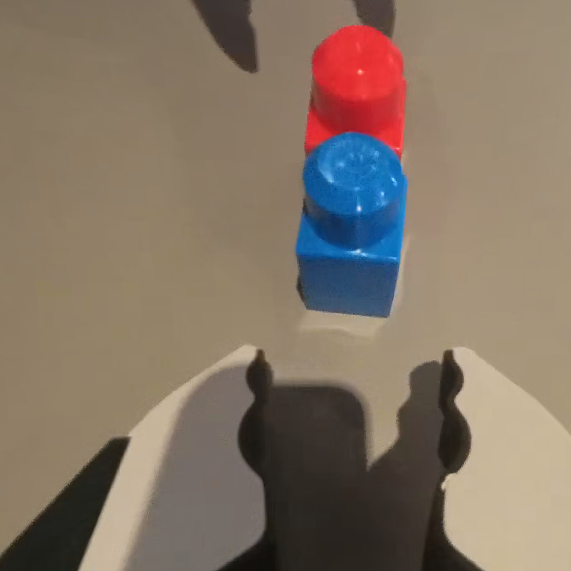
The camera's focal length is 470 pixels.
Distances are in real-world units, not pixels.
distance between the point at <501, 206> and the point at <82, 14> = 212 mm
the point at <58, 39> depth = 260 mm
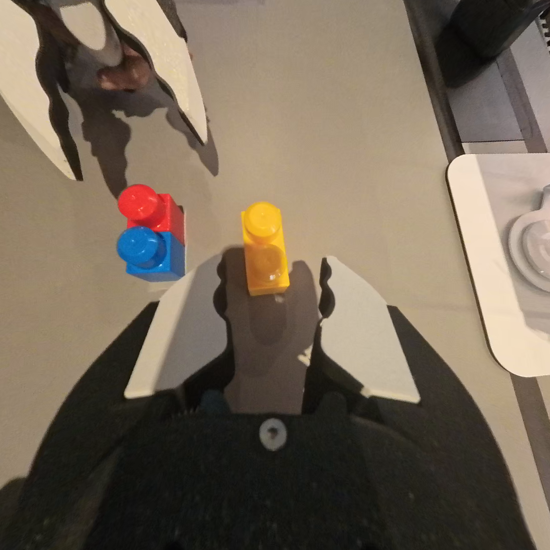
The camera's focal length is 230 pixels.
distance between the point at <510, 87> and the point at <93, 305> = 514 mm
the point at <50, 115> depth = 135 mm
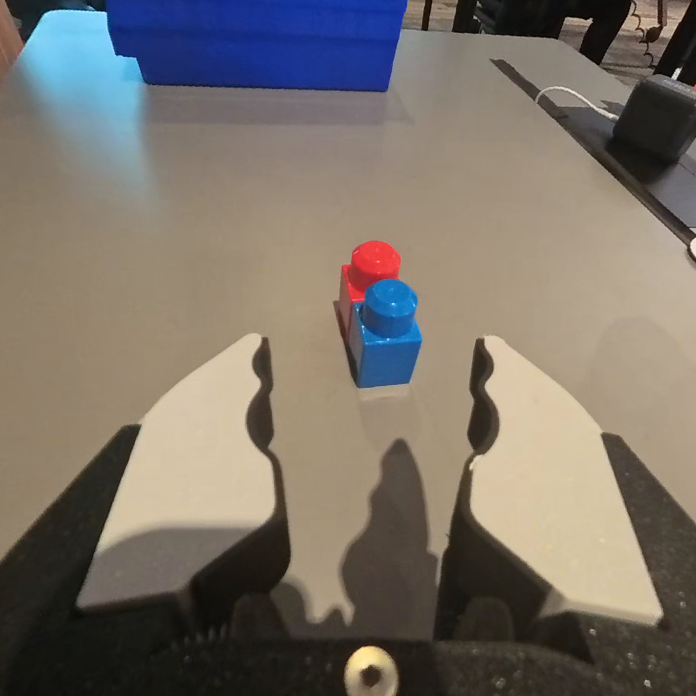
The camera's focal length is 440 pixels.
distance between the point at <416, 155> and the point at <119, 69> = 343 mm
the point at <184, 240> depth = 328 mm
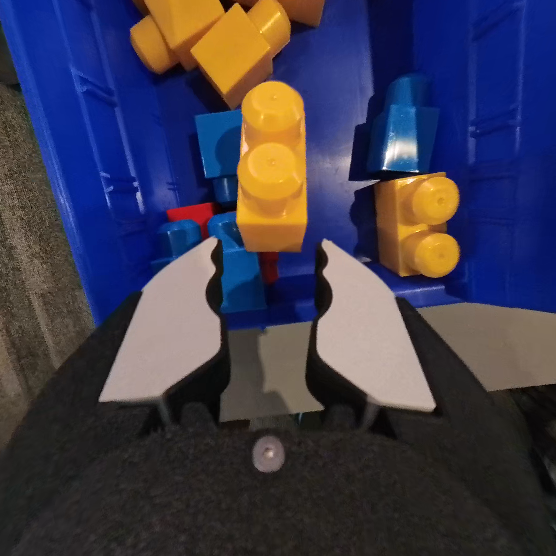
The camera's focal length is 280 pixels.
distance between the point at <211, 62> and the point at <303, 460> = 197 mm
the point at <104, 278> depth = 132 mm
